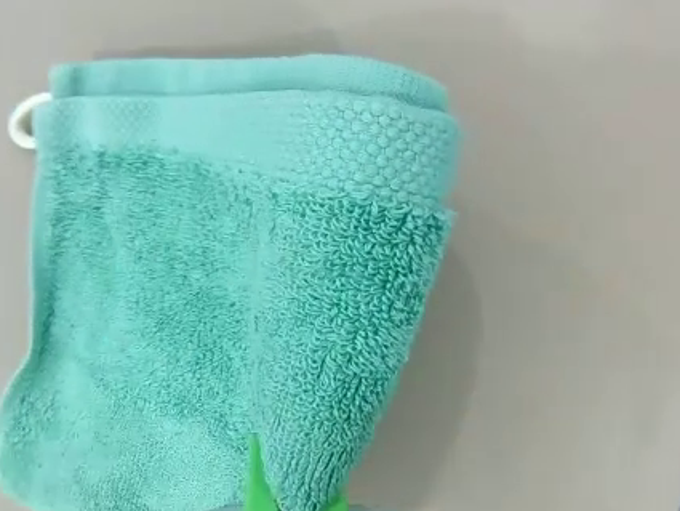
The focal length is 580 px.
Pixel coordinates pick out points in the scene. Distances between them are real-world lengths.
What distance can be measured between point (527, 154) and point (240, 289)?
106mm

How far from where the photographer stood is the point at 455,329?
0.656ft

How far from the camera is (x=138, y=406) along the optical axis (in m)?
0.18

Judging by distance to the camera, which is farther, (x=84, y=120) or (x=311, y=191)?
(x=84, y=120)

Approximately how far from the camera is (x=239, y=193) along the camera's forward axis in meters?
0.16

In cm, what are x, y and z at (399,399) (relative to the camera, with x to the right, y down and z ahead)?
(2.2, 5.2, 20.5)

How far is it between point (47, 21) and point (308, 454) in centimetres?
19.4

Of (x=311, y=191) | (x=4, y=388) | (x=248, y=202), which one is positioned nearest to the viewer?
(x=311, y=191)

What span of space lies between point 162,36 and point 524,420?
19.5 centimetres

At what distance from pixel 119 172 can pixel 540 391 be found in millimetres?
165

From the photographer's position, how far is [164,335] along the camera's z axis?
0.18m

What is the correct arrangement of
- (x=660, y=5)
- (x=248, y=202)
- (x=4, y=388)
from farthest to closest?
(x=4, y=388) > (x=660, y=5) > (x=248, y=202)

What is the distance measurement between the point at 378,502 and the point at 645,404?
112mm

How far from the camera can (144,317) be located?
0.18 m

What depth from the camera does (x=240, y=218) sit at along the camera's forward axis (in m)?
0.16

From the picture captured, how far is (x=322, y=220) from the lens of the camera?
0.12 metres

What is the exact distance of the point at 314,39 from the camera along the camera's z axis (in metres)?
0.19

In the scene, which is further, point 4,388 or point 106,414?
point 4,388

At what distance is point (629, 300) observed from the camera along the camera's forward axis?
0.19 meters

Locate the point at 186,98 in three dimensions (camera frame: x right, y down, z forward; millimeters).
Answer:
(-46, -49, 168)

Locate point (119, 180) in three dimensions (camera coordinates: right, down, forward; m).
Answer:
(-0.070, -0.025, 0.175)

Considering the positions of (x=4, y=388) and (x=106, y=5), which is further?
(x=4, y=388)

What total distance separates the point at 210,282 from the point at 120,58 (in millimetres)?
98
